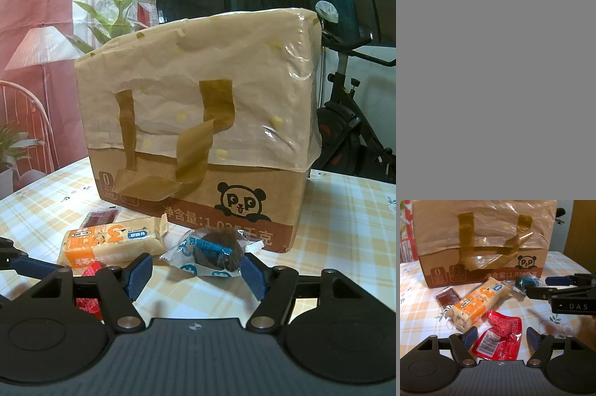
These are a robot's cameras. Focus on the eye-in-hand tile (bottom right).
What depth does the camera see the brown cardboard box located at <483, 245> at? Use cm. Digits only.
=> 19.5
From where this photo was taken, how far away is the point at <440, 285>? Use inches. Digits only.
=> 9.4
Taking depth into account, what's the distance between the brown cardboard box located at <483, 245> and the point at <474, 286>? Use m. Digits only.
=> 0.093
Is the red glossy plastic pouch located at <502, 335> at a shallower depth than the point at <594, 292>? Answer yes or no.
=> no
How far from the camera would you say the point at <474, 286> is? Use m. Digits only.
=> 0.247
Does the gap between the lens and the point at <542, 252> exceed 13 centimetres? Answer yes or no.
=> yes
